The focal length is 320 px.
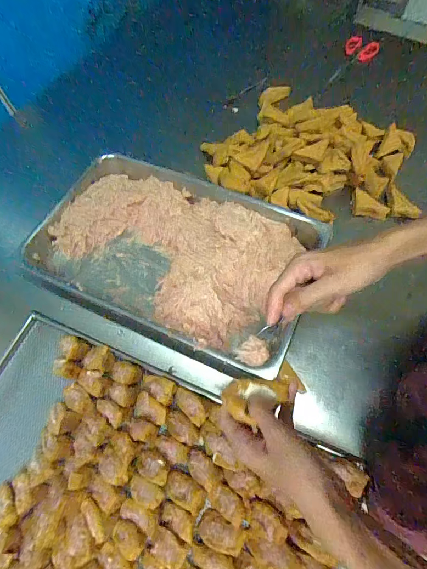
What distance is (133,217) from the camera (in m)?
0.706

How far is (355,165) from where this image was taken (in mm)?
706

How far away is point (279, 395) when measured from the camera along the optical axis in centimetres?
37.4

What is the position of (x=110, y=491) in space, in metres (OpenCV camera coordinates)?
(-0.151, 0.304, 0.476)

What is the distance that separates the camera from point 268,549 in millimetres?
437

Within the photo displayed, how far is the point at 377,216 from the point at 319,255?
1.363 feet

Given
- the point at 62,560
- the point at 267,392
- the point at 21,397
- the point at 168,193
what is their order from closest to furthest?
the point at 267,392 < the point at 62,560 < the point at 21,397 < the point at 168,193

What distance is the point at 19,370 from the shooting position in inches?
24.27

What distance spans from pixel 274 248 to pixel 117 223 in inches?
13.45

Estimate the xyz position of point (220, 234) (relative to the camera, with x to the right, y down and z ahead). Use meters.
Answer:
(0.015, -0.100, 0.652)

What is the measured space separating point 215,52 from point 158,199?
38.4cm

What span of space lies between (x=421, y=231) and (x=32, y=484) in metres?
0.619

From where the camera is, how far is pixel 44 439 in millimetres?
521

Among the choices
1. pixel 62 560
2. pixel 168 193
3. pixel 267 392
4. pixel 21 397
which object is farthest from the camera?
pixel 168 193

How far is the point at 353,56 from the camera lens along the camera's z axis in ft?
2.665

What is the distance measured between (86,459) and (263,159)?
0.663 metres

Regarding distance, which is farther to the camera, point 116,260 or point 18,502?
point 116,260

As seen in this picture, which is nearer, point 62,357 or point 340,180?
point 62,357

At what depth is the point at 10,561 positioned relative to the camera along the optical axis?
446mm

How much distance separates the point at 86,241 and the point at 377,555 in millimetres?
660

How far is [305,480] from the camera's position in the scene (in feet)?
0.978

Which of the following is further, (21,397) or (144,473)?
(21,397)

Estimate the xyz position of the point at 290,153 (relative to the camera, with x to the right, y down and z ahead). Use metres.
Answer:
(0.167, -0.285, 0.704)
